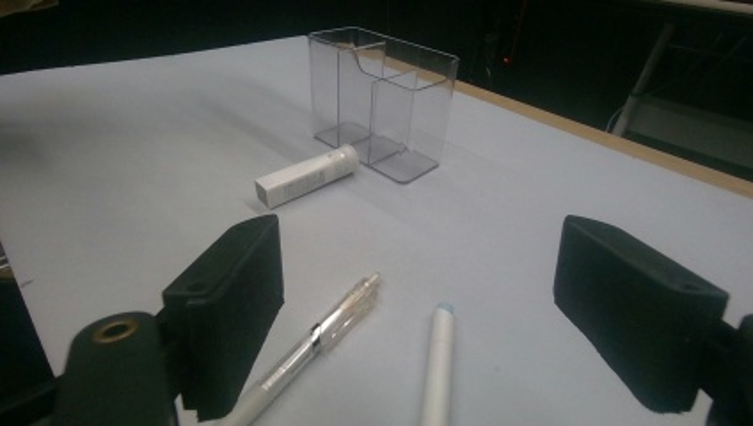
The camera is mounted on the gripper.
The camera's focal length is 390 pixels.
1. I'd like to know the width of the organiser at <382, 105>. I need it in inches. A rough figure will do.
about 5 inches
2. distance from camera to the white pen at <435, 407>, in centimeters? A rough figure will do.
about 17 centimeters
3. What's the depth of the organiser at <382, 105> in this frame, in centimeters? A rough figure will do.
about 32 centimeters
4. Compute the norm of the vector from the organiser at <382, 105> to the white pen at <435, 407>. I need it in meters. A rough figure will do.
about 0.23 meters
